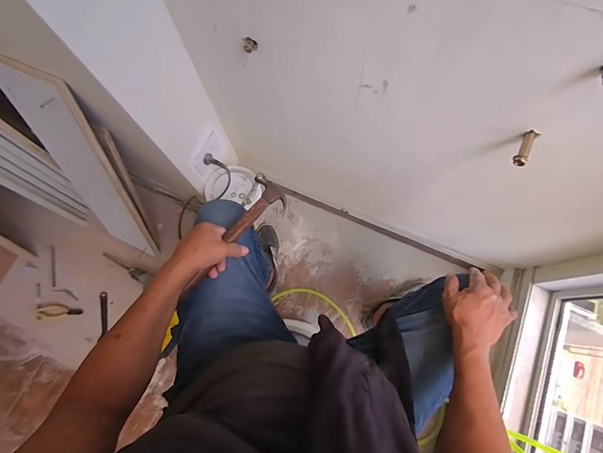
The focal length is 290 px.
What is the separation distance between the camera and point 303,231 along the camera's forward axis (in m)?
1.08

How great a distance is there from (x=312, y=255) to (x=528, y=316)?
0.64 m

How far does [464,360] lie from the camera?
0.44 m

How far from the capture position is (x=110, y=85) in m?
0.50

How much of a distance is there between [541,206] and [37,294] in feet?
4.87

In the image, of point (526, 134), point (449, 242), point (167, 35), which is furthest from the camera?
point (449, 242)

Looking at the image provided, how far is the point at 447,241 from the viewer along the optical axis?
0.94 metres

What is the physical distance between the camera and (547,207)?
546mm

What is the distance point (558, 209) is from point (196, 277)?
2.197 ft

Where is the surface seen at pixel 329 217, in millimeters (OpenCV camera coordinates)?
(106, -33, 1100)

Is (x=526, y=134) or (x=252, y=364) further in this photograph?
(x=526, y=134)

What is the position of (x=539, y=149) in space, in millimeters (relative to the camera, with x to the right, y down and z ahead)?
(381, -123, 469)

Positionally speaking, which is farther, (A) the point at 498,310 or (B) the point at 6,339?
(B) the point at 6,339

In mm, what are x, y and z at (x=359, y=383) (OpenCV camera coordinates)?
(68, 181, 340)

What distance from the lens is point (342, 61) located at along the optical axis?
488 mm

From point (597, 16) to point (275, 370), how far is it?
53.1 centimetres

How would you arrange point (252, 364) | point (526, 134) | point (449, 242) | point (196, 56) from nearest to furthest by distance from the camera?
point (252, 364), point (526, 134), point (196, 56), point (449, 242)

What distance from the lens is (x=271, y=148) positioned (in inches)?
34.12

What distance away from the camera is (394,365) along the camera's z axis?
49.2cm

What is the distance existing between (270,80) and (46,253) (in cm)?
102.6

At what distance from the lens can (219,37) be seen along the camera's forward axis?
0.55m

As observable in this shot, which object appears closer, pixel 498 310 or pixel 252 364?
pixel 252 364

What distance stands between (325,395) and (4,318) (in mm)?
1272
